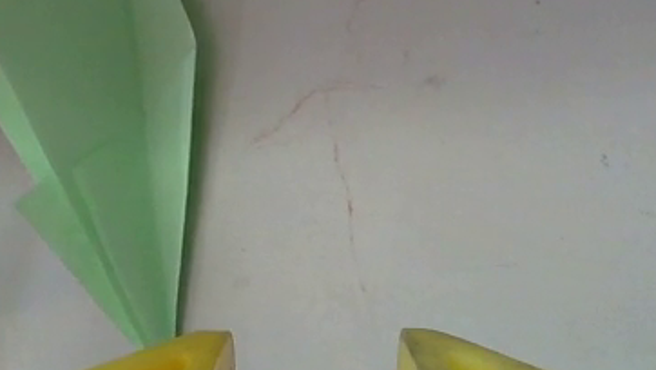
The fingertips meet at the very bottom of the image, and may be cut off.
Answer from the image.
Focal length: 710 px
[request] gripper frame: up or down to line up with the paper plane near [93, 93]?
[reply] down
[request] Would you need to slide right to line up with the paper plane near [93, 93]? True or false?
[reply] False
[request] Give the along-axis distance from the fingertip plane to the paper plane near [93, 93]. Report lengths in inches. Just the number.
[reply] 6.7
